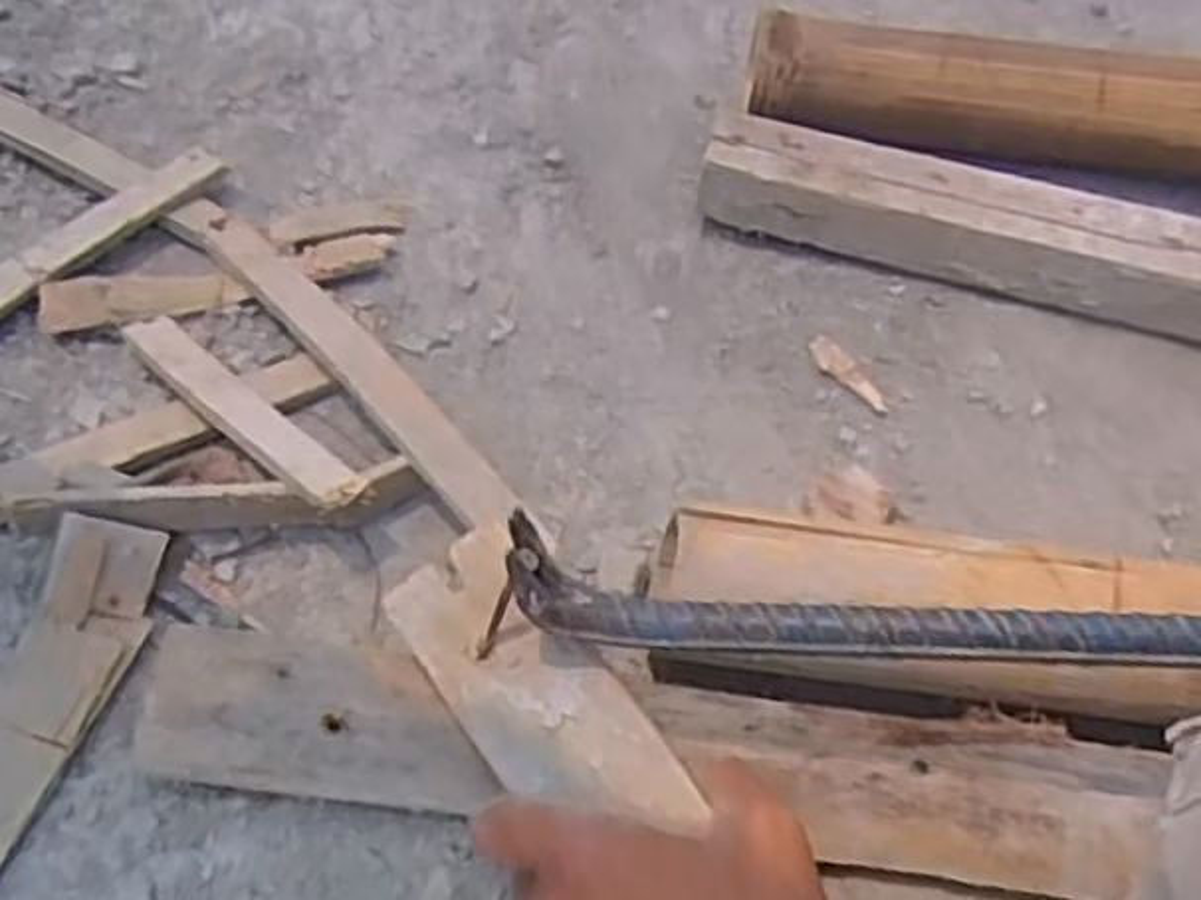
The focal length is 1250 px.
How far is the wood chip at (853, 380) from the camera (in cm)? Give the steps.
Edge pixels: (808, 346), (888, 406)
Real size: about 5.0 cm
Size in the image = sqrt((888 - 808)^2 + (406 - 346)^2) = 100 px
Distance = focal length * real size / size in the image = 1250 * 5.0 / 100 = 62.5 cm
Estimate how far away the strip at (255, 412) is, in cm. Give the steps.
Edge pixels: (131, 323), (348, 501)
Real size: about 12.8 cm
Size in the image = sqrt((348 - 131)^2 + (501 - 323)^2) = 281 px
Distance = focal length * real size / size in the image = 1250 * 12.8 / 281 = 56.9 cm
